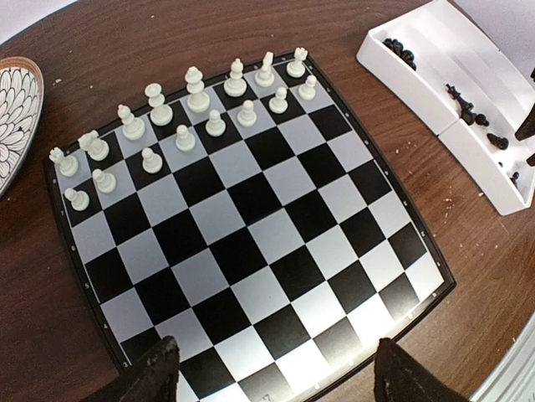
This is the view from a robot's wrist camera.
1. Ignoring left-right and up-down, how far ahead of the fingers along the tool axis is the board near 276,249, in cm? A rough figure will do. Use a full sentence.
Ignoring sideways offset, the board near 276,249 is ahead of the fingertips along the approach axis by 11 cm.
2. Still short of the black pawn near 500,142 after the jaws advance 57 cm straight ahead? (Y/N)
N
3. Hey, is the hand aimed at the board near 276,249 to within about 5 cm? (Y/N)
Y
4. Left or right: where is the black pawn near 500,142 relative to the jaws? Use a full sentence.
Relative to the end effector, the black pawn near 500,142 falls on the right.
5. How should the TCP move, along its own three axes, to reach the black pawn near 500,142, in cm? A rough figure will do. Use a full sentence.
Move the gripper 29 cm right, 5 cm up and 23 cm forward.
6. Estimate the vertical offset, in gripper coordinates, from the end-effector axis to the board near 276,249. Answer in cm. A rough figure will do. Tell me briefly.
It's 2 cm down.
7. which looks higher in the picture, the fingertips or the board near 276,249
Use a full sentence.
In the picture, the board near 276,249 appears higher than the fingertips.
